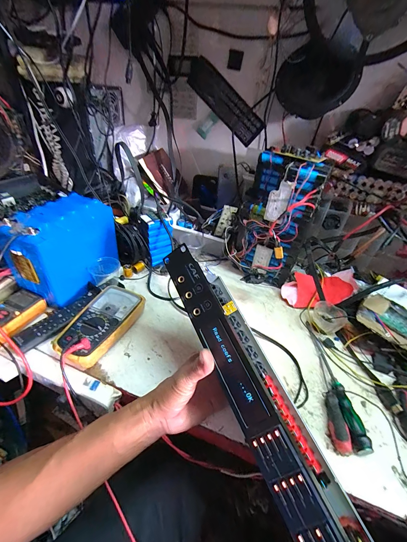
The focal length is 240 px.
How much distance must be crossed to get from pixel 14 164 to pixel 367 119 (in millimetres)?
923

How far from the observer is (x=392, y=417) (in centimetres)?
38.9

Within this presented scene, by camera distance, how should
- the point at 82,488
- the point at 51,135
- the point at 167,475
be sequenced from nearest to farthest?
the point at 82,488
the point at 167,475
the point at 51,135

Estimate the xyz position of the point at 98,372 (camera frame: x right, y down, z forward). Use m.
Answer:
(-0.174, 0.169, 0.399)

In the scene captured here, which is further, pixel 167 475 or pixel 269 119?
pixel 269 119

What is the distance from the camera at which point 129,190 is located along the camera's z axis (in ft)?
2.36

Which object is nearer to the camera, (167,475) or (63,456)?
(63,456)

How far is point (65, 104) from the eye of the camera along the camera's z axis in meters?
0.60

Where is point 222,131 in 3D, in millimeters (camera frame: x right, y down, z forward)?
(53, -391, 674)

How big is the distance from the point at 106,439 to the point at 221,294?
26.5cm

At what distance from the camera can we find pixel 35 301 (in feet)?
1.52

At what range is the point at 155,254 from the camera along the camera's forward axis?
611 millimetres

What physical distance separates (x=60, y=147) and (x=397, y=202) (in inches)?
33.47

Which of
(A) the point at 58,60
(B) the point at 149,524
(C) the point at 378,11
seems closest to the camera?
(C) the point at 378,11

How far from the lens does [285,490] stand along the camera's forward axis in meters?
0.24

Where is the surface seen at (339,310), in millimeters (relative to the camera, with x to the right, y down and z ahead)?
(293, 85, 518)

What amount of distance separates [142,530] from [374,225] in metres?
0.76

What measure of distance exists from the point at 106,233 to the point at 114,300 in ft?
0.49

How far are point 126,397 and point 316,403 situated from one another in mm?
309

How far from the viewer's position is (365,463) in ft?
1.11

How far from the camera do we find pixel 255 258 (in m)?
0.60

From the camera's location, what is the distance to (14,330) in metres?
0.43
